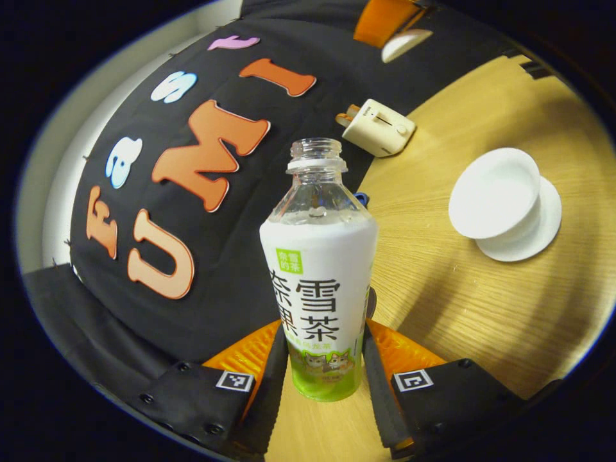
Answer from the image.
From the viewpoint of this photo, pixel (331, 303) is 0.086 meters away.
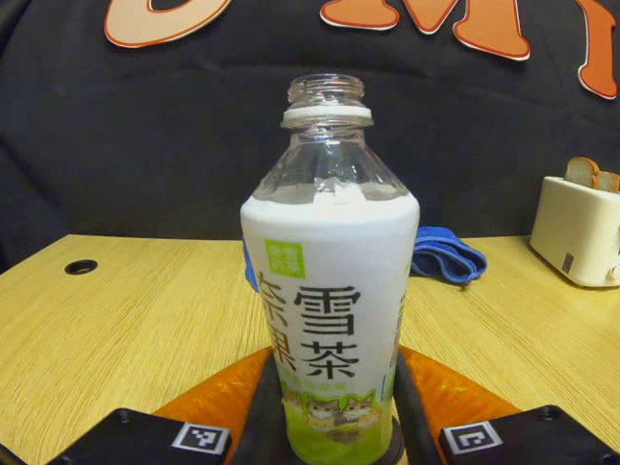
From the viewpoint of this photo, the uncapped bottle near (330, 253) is 0.075 meters away.
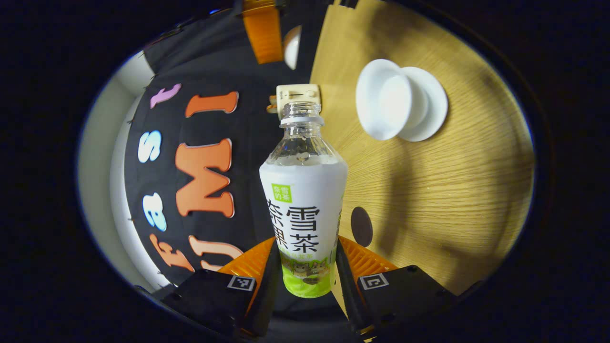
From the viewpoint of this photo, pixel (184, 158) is 0.509 meters away.
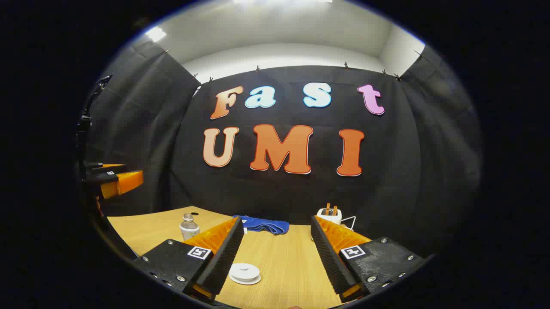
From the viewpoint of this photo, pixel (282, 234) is 0.594 meters away.
